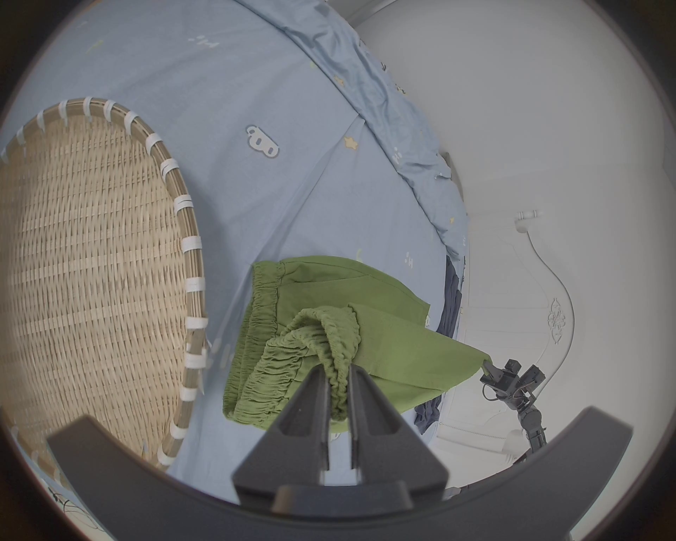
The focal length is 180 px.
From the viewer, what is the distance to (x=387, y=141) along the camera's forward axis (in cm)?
39.5

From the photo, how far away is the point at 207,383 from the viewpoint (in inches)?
5.46

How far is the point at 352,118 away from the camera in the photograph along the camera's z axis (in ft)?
1.074

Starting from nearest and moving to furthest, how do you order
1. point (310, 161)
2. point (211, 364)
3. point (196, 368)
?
point (196, 368) → point (211, 364) → point (310, 161)

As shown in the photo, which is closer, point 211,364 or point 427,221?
point 211,364

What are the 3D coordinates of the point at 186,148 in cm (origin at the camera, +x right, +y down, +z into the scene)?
(-15.6, -12.6, 13.1)

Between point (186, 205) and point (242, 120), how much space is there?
0.548 ft

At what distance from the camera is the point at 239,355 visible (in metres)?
0.155

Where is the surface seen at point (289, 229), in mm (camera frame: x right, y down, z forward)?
(-59, -52, 219)

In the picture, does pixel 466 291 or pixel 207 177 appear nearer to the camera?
pixel 207 177

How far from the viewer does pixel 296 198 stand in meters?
0.228

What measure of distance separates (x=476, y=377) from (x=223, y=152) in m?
1.219

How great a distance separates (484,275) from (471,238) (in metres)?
0.296

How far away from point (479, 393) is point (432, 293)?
67.8 centimetres

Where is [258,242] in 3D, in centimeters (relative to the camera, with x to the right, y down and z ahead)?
(-8.6, -3.1, 19.0)

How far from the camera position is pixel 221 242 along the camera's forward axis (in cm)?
16.3

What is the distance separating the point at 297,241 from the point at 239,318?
0.373 feet

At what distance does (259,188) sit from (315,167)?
4.07 inches

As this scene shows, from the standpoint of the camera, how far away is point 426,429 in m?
0.564

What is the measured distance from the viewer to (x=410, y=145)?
16.67 inches

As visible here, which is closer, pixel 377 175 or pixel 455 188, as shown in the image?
pixel 377 175

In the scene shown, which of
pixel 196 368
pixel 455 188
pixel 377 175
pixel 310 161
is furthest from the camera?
pixel 455 188

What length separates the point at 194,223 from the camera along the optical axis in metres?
0.096
